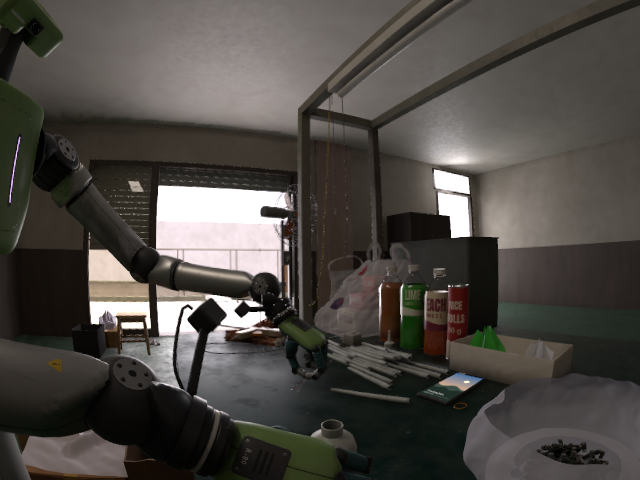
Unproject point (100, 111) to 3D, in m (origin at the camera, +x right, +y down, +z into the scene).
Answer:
(-2.806, -1.643, 3.192)

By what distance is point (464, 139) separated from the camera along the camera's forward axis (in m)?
4.659

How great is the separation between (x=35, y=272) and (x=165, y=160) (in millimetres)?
2382

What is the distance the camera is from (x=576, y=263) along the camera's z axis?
451.4cm

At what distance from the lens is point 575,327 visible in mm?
3216

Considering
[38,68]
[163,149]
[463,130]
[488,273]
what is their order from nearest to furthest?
[488,273], [38,68], [163,149], [463,130]

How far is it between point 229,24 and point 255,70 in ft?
2.463

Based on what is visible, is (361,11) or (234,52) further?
(234,52)

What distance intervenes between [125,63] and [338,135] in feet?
10.470

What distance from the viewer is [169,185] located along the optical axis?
4.007m

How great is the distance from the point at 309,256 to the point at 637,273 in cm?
571.8

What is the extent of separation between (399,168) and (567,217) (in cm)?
340.2

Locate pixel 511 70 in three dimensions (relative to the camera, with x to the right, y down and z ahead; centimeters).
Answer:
(197.9, -175.2, 257.2)

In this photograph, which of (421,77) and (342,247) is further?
(342,247)

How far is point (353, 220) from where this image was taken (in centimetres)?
515.0

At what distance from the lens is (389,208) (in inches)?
216.57

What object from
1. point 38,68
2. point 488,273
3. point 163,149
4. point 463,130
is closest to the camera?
point 488,273

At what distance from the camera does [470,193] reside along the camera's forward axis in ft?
21.626

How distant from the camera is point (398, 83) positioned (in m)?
3.125

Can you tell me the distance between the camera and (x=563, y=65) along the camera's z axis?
2249 millimetres

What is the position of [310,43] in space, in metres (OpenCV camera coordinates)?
(-0.084, -1.728, 2.451)

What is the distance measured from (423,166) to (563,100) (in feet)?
10.573

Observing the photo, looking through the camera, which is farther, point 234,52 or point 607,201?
point 607,201
